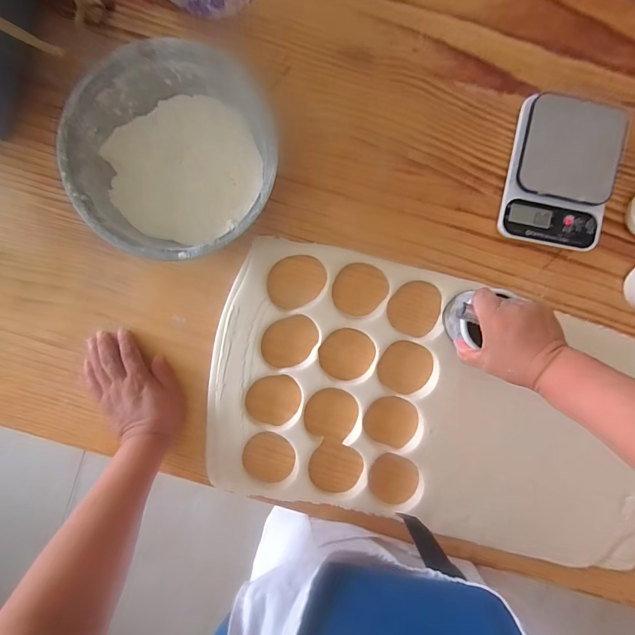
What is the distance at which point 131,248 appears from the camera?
0.404 meters

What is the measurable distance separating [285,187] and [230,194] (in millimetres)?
70

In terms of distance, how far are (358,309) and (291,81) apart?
302 millimetres

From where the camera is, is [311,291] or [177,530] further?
[177,530]

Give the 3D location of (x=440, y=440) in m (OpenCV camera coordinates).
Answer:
(0.165, 0.166, 0.497)

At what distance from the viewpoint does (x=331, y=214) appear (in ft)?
1.597

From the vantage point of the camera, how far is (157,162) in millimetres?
465

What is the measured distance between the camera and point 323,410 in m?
0.504

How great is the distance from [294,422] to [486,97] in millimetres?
500

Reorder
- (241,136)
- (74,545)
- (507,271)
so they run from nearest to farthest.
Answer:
(74,545)
(241,136)
(507,271)

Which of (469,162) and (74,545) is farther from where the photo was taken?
(469,162)

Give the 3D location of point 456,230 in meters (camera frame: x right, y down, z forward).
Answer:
(0.189, -0.118, 0.496)

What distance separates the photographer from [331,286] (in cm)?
48.4

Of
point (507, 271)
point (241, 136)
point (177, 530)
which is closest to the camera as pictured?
point (241, 136)

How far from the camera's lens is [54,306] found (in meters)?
0.521

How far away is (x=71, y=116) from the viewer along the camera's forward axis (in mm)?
393

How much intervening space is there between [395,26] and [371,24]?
1.21 inches

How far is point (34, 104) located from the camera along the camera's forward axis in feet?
1.474

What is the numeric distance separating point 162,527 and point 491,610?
1387mm

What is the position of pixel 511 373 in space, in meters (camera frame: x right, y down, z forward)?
(0.207, 0.060, 0.391)

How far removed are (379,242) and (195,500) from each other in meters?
1.244

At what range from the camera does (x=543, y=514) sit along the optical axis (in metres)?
0.504
